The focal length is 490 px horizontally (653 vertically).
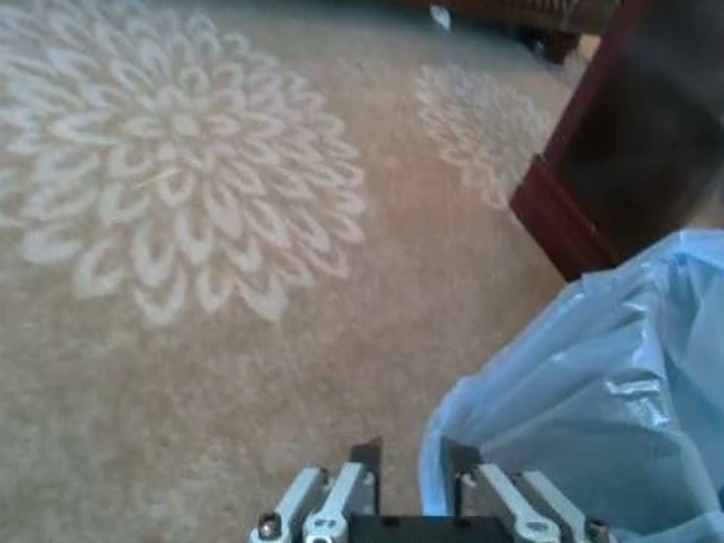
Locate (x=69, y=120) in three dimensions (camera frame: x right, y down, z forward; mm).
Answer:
(-295, -114, 514)

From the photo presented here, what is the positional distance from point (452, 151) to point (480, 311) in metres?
0.279

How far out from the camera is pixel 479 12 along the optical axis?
98.0 cm

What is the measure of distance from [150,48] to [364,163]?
11.41 inches

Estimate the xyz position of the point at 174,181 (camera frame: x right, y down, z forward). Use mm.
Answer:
(-193, -69, 518)

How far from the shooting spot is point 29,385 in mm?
350

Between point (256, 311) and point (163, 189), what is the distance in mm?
144

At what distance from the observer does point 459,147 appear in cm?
81.4

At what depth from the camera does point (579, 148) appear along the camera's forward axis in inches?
26.69

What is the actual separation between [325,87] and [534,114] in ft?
1.703

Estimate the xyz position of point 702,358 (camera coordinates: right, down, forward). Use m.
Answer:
(0.140, 0.027, 0.190)

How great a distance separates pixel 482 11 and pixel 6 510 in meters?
0.963

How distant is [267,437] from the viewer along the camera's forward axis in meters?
0.392

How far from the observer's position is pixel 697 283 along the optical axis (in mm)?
195

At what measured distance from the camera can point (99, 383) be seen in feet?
1.209

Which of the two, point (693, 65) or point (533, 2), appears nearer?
point (693, 65)

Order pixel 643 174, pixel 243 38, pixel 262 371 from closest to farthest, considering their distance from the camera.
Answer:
pixel 262 371 < pixel 643 174 < pixel 243 38

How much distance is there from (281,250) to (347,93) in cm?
31.9

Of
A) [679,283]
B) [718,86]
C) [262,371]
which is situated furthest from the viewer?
[718,86]

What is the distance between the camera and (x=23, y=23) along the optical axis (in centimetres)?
57.2

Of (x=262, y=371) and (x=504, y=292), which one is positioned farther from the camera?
(x=504, y=292)

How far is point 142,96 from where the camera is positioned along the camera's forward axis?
57.8 centimetres

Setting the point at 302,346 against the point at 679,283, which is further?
the point at 302,346
